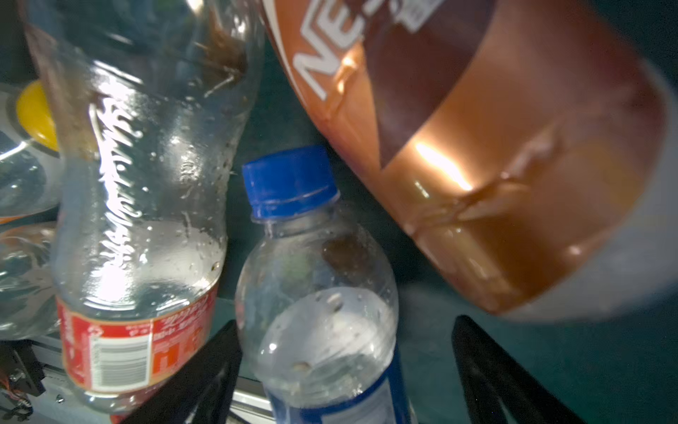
What is the distance between the point at (x=474, y=191) and the point at (x=422, y=297), measured point to point?
1: 9 cm
2: 5 cm
3: 17 cm
1
How far away from the viewer does the point at (x=267, y=338) sit?
1: 7 cm
2: 14 cm
3: 4 cm
1
For the point at (x=118, y=288) and the point at (x=474, y=191), whose distance to the camera is larger?
1: the point at (x=474, y=191)
2: the point at (x=118, y=288)
2
Give me the direct distance from the point at (x=602, y=337) to the point at (x=118, y=288).
1: 32 cm
2: 7 cm
3: 19 cm
4: 12 cm
3
Give the depth of the point at (x=386, y=392) relative to the camera.
1: 8 cm
2: 12 cm
3: 5 cm
4: 4 cm
1
Compute the depth of the point at (x=602, y=337) in camera coordinates.
1: 10 cm
2: 6 cm
3: 18 cm
4: 3 cm
1
